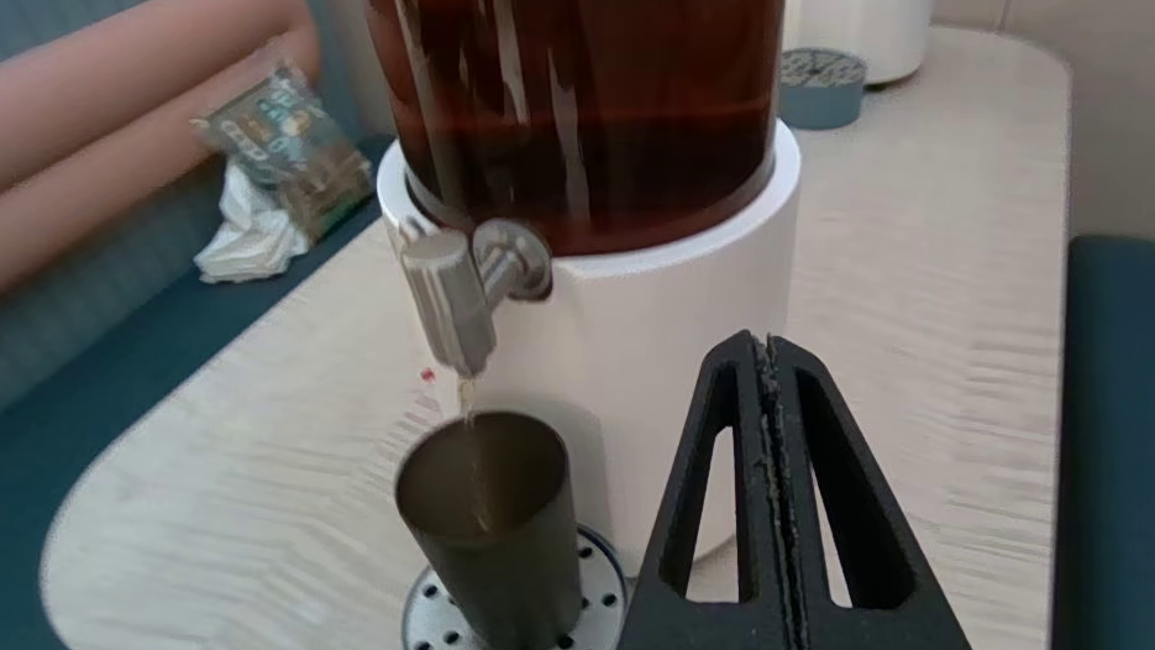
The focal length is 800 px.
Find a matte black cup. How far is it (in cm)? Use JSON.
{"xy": [482, 476], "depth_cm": 38.4}
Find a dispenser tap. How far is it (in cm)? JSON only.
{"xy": [466, 272], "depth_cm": 29.1}
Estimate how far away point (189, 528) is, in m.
0.534
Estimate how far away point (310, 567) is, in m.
0.508
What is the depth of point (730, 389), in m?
0.123
